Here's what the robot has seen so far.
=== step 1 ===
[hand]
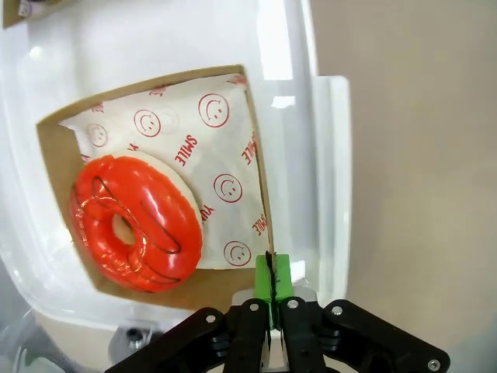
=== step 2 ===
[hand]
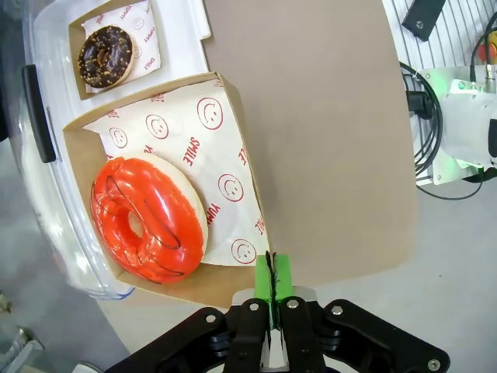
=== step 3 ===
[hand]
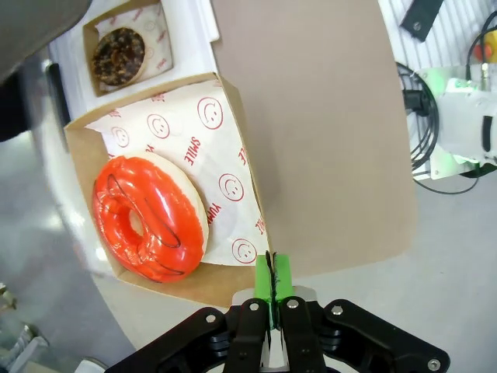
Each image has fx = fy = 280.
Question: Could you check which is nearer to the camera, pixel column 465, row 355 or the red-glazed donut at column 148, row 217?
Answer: red-glazed donut at column 148, row 217

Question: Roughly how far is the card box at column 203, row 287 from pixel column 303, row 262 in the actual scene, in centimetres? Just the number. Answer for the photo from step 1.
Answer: 7.1

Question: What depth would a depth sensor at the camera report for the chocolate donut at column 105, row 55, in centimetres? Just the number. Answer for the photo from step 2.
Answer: 32.6

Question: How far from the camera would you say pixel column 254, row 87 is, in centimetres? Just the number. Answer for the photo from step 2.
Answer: 35.9

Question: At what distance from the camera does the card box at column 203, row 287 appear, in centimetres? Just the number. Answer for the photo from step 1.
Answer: 18.4

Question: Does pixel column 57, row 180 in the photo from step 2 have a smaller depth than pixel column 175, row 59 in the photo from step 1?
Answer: No.

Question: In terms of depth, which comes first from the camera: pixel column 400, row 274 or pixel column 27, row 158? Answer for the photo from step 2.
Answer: pixel column 27, row 158

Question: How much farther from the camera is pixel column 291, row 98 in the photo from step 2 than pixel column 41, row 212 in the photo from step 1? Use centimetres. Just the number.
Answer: 16.9

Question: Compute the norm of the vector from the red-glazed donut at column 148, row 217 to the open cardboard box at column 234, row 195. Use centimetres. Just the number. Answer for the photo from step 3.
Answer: 5.1

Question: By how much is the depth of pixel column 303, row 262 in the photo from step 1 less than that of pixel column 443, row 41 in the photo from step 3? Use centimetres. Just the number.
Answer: 24.5

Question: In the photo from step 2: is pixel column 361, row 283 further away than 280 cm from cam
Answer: No.

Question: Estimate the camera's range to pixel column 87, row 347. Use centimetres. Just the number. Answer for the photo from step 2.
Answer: 195.3

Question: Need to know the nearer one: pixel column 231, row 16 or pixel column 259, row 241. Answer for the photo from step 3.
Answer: pixel column 259, row 241

